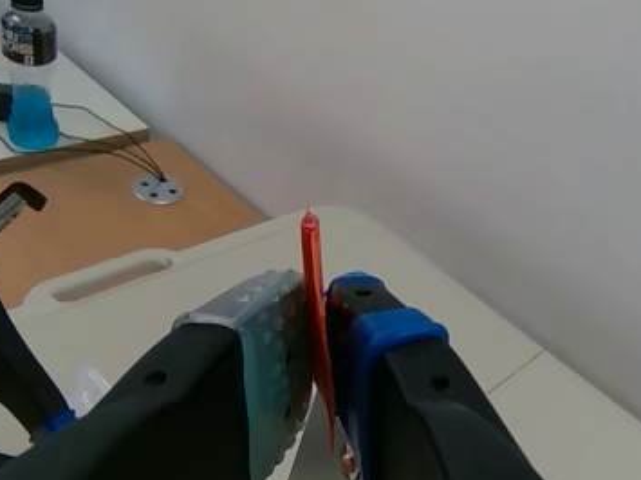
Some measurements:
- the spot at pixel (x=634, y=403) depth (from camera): 0.731 metres
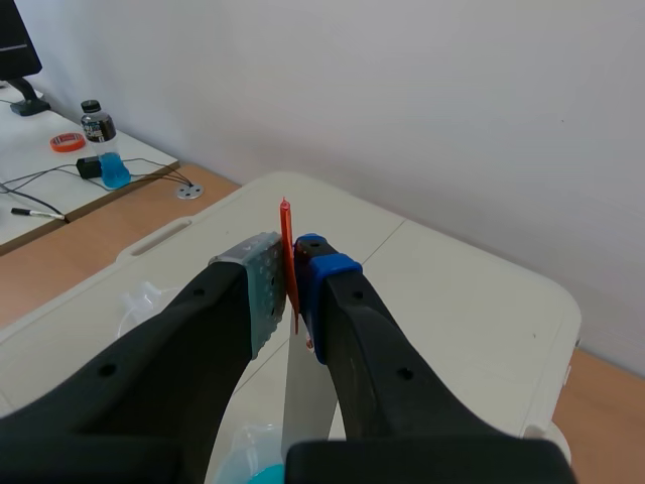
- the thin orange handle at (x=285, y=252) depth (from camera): 0.125 metres
